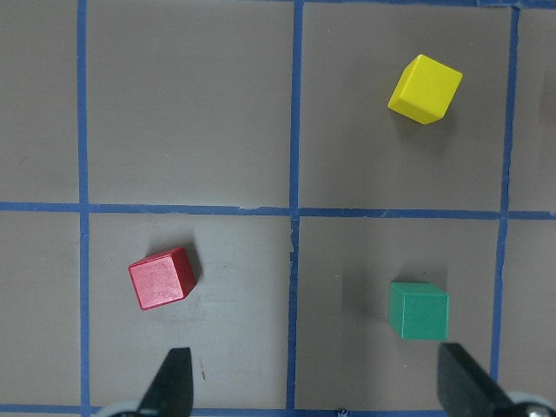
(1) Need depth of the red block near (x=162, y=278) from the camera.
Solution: Maybe 16.4 inches.
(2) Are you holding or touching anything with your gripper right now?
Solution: No, my gripper is open and nothing is between its fingers.
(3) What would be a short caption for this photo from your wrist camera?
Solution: Three colored blocks on a taped grid
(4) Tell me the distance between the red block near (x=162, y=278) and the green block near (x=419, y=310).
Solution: Straight line: 10.6 inches.
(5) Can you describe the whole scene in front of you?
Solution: I'm looking down at a gray surface divided into a grid by blue lines that look like tape. A yellow block is at the upper right, a red block is at the lower left and a green block is at the lower right. The dark tips of my gripper show at the bottom of the view.
